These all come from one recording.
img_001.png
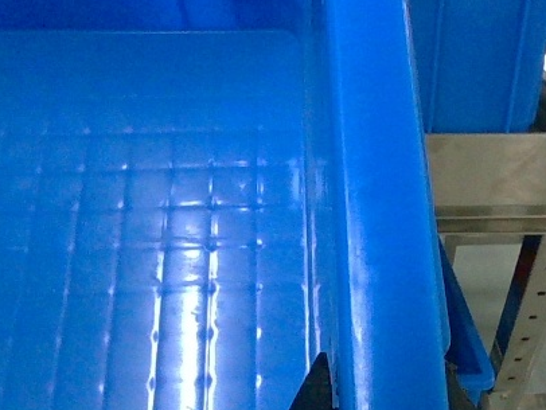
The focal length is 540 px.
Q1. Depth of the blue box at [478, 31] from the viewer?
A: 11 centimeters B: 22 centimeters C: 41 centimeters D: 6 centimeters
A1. C: 41 centimeters

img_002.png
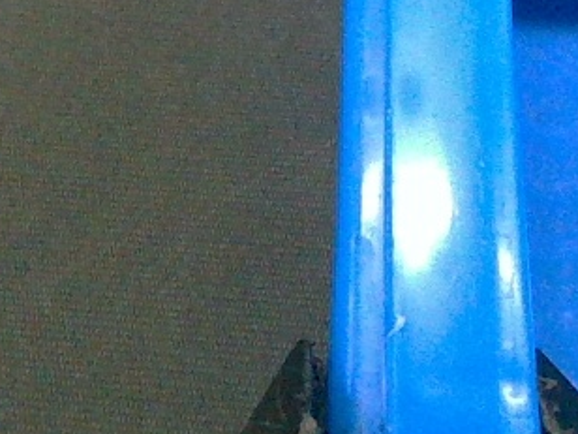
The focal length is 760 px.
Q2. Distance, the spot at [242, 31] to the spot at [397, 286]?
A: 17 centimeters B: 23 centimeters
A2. B: 23 centimeters

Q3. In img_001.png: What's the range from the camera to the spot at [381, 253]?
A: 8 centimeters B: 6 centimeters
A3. A: 8 centimeters

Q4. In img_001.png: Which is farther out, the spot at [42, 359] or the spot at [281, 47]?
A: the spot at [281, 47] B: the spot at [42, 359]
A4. A: the spot at [281, 47]

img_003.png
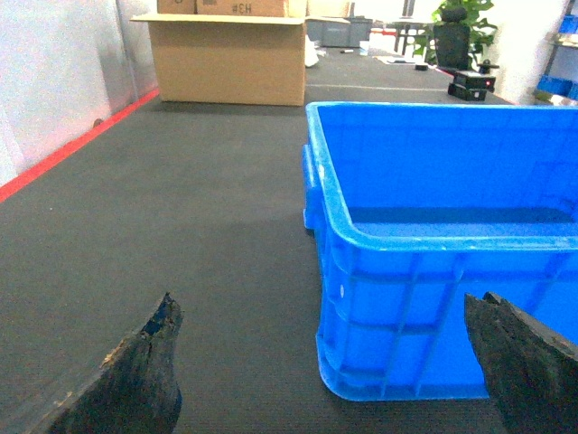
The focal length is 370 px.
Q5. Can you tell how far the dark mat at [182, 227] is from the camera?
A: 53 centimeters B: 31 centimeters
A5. A: 53 centimeters

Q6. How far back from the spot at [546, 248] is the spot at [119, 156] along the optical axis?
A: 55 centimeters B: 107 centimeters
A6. A: 55 centimeters

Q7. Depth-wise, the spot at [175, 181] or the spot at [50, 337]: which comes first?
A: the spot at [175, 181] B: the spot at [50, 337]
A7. B: the spot at [50, 337]

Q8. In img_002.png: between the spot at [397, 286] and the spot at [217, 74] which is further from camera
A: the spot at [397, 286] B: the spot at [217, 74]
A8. B: the spot at [217, 74]

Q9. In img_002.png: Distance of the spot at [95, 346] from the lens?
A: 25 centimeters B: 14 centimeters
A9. A: 25 centimeters

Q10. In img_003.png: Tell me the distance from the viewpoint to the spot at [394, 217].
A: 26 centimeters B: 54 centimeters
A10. B: 54 centimeters

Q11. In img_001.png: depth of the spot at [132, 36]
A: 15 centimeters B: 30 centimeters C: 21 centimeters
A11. B: 30 centimeters

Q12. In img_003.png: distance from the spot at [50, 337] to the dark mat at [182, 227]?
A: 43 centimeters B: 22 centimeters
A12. B: 22 centimeters

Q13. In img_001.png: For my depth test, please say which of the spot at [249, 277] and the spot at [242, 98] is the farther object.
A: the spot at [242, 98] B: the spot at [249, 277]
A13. A: the spot at [242, 98]

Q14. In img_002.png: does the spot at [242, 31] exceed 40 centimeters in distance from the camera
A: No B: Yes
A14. A: No

